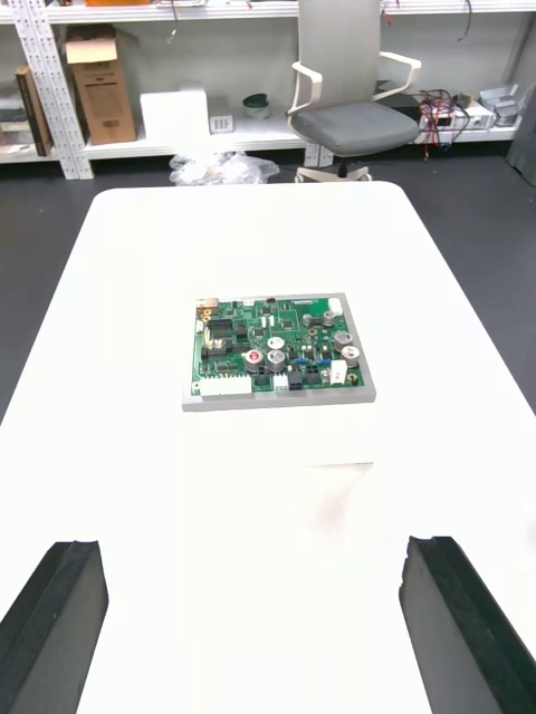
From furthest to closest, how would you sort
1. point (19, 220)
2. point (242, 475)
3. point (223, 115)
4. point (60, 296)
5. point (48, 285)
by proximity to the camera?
point (223, 115), point (19, 220), point (48, 285), point (60, 296), point (242, 475)

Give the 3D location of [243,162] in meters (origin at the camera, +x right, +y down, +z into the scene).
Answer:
(-0.115, -1.097, 2.477)

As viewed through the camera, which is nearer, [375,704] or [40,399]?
[375,704]

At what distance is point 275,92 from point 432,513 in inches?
116.70

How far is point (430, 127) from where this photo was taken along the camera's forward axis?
270.2 centimetres

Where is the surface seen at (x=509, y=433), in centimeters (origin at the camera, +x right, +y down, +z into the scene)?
(33.3, 10.6, 59.0)

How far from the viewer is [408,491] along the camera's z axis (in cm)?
52.9

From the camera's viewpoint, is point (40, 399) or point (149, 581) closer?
point (149, 581)

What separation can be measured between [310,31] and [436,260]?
161.6cm

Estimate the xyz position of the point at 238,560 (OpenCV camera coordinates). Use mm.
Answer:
(-28, 222, 471)

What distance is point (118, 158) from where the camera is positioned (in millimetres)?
2764

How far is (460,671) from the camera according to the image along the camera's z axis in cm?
8.1

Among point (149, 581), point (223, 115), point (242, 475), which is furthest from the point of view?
point (223, 115)

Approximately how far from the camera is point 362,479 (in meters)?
0.540

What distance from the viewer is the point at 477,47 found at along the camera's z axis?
107.63 inches

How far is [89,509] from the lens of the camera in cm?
50.9

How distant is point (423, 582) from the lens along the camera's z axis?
0.099 metres

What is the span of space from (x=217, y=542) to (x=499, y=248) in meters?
2.139

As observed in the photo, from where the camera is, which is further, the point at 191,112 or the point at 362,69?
the point at 191,112

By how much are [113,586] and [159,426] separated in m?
0.202

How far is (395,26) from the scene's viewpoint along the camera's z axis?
258.2cm

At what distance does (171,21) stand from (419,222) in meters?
2.325

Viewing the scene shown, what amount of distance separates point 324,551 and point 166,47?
2.932 meters
